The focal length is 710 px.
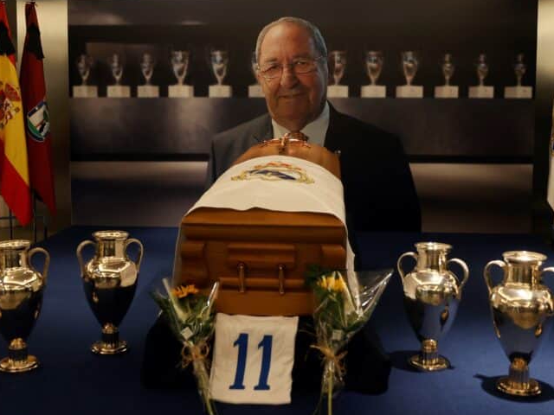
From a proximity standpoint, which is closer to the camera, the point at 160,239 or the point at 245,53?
the point at 160,239

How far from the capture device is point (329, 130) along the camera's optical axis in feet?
14.6

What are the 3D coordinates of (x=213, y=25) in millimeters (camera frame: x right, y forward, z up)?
(-534, 5946, 1530)

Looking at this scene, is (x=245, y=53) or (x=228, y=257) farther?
(x=245, y=53)

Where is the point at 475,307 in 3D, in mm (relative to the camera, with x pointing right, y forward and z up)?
(804, 2895, -404)

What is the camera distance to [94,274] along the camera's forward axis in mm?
2144

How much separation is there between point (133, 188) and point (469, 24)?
311cm

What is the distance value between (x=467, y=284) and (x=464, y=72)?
3.12 m

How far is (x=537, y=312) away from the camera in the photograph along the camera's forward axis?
5.97 feet

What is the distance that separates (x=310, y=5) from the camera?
5714 mm

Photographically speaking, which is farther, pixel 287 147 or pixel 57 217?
pixel 57 217

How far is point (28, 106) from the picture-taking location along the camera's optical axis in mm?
5524

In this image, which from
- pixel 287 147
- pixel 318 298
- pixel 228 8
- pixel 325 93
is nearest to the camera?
pixel 318 298

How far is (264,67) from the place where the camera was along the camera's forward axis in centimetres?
408

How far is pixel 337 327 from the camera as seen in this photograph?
1.71 meters

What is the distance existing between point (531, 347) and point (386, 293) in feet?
4.22

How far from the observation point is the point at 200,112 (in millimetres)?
5928

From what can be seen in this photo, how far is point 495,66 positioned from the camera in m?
5.95

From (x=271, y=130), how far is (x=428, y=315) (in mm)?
2505

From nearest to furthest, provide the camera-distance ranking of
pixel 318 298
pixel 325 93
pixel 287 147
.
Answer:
1. pixel 318 298
2. pixel 287 147
3. pixel 325 93

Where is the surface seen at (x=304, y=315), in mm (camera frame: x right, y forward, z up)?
(72, 1880, -283)

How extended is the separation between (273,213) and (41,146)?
13.5 ft

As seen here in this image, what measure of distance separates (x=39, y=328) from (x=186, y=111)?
3664 mm
